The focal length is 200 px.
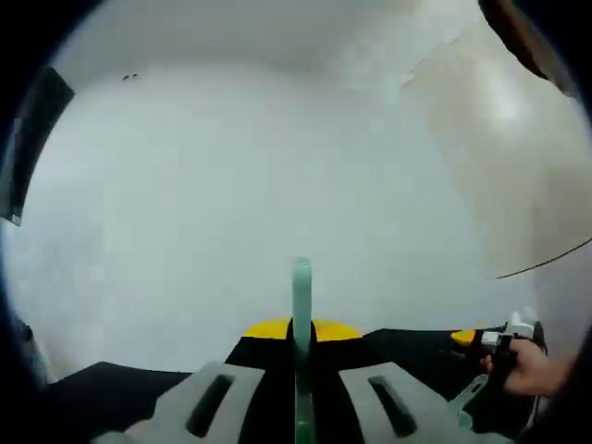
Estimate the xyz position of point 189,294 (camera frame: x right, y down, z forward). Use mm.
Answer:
(-365, 213, 528)

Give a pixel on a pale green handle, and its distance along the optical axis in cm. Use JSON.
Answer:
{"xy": [302, 324], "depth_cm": 8.7}

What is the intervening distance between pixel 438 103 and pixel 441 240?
47.0cm

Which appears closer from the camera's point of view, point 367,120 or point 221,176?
point 221,176

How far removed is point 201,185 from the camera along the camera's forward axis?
63.0 centimetres

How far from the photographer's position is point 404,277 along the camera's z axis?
671mm

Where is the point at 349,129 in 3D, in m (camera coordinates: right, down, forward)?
(0.244, -0.519, 0.911)

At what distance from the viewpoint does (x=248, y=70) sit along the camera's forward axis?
0.827 meters

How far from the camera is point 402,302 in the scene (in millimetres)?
673

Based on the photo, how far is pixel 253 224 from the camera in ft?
2.224

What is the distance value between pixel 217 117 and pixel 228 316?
2.638ft

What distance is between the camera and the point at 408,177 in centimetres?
63.4

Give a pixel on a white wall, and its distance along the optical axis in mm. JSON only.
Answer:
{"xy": [231, 203], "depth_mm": 659}

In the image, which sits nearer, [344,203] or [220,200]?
[220,200]

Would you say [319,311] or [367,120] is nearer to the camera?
[319,311]

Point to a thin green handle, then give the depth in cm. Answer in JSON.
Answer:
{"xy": [302, 305], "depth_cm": 8.8}

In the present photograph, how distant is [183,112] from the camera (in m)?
0.645

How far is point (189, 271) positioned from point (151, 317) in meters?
0.224

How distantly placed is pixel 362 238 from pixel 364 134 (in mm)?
488

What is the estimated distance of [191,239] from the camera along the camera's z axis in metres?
0.576
